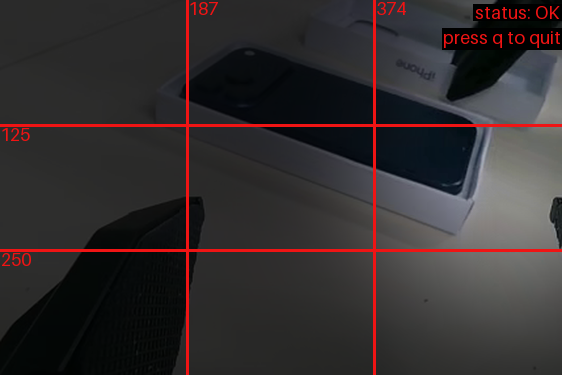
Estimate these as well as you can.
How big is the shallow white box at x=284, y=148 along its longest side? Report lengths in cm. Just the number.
17.0
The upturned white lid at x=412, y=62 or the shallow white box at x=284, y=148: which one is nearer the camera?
shallow white box
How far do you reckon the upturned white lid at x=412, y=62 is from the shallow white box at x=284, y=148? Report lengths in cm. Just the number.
15.5
